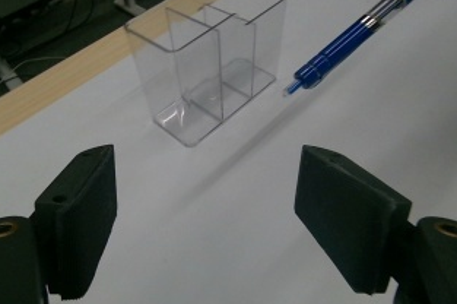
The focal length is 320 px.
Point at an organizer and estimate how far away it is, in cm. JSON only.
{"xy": [205, 40], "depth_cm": 22.4}
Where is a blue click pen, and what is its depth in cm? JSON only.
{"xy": [336, 51], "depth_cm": 16.8}
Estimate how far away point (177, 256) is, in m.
0.234
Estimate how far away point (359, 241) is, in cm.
8.0
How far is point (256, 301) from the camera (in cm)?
20.8
